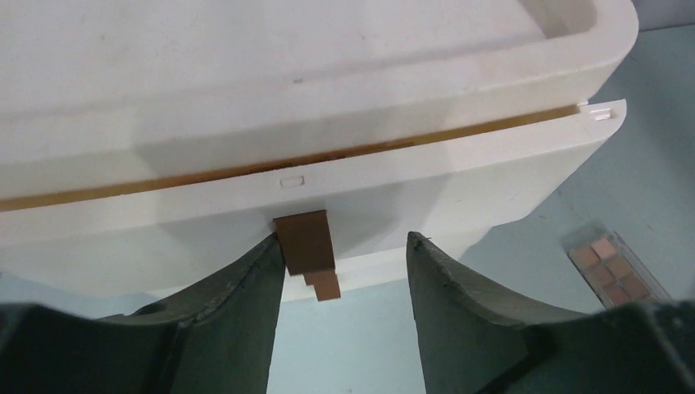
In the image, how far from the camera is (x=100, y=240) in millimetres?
120

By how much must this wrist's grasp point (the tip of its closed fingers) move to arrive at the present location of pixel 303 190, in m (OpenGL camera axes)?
(-0.014, 0.020, 0.029)

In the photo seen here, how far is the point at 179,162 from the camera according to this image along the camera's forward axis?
12.0 cm

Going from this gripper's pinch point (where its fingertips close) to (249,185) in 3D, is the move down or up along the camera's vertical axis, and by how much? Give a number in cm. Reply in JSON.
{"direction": "up", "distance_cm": 2.2}

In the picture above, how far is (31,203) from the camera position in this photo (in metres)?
0.124

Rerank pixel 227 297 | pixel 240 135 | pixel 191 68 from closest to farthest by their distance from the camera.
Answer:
pixel 227 297
pixel 240 135
pixel 191 68

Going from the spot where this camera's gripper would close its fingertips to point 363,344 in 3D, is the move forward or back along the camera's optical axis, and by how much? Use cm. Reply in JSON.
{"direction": "forward", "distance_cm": 16.2}

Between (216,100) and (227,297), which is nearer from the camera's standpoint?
(227,297)

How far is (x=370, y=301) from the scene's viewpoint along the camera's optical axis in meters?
0.328

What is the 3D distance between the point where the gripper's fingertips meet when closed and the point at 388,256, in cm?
11.2

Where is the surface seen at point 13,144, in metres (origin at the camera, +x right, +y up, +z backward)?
(-0.106, 0.017, -0.111)

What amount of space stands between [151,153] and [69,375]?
8.9cm

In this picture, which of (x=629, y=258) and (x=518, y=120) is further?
(x=629, y=258)

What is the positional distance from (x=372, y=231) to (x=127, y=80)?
0.113m

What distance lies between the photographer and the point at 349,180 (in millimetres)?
121

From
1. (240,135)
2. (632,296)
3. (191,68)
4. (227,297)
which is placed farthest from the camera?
(632,296)

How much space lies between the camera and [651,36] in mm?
477

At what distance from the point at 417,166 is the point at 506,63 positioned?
0.152ft

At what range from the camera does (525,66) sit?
0.120m

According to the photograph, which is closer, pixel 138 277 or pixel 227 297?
pixel 227 297

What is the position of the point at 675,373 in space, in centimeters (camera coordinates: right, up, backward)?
(2.8, -1.5, -3.0)

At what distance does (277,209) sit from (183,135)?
3.8cm

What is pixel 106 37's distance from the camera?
14.5cm

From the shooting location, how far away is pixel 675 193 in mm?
370

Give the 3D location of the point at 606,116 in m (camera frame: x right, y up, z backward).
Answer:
(0.095, 0.030, -0.129)

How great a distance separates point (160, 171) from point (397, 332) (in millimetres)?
257

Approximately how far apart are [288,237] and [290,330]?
0.218m
